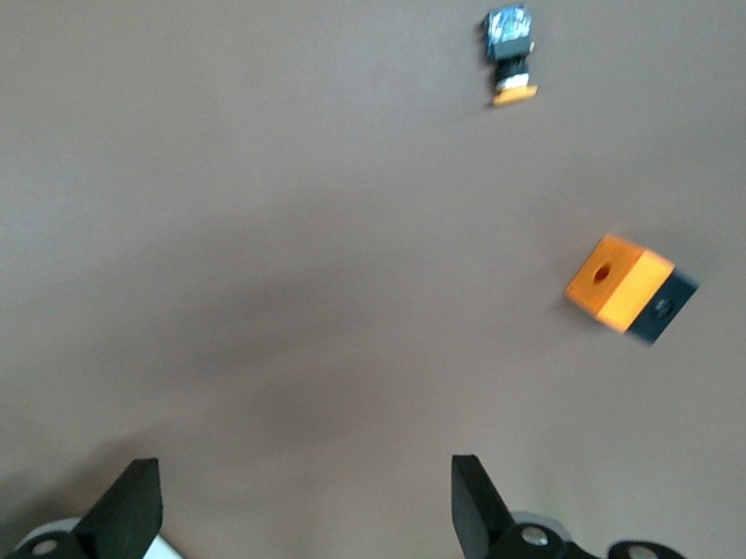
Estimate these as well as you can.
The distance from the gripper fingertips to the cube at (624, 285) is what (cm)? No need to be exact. 40
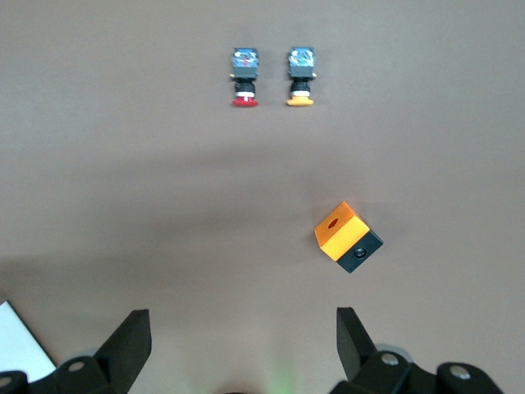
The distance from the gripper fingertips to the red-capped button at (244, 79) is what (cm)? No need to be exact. 37
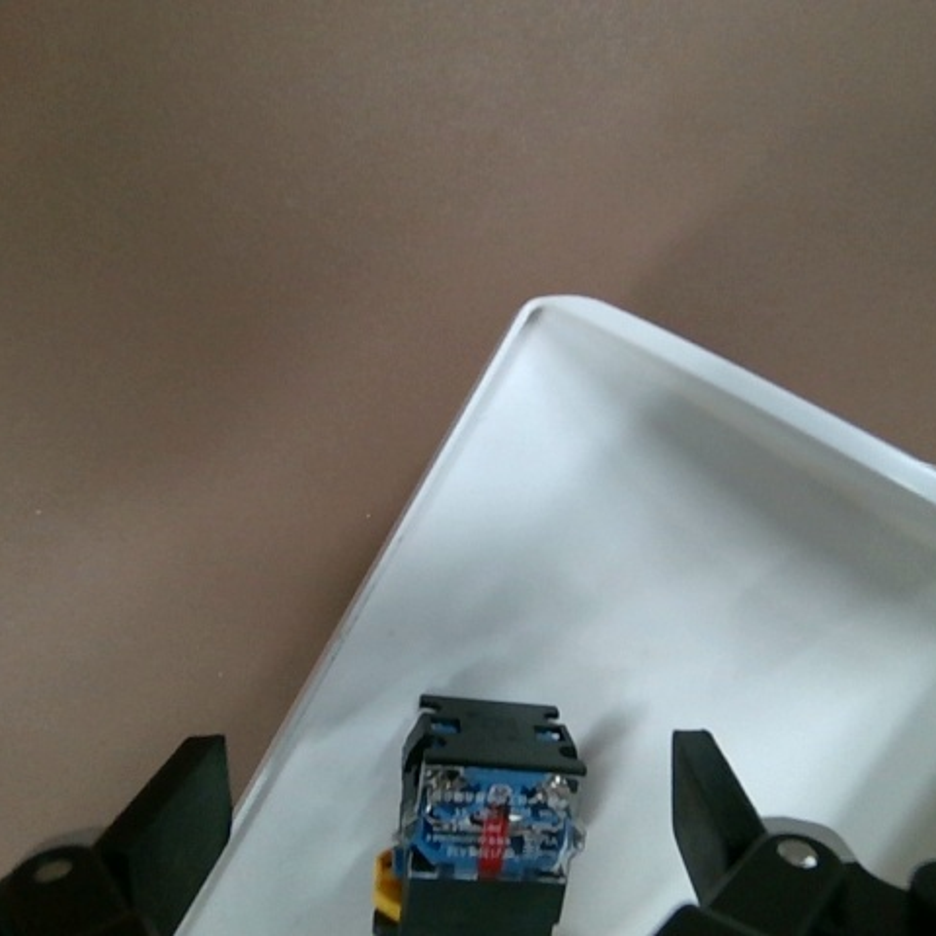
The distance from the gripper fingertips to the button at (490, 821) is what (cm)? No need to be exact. 2
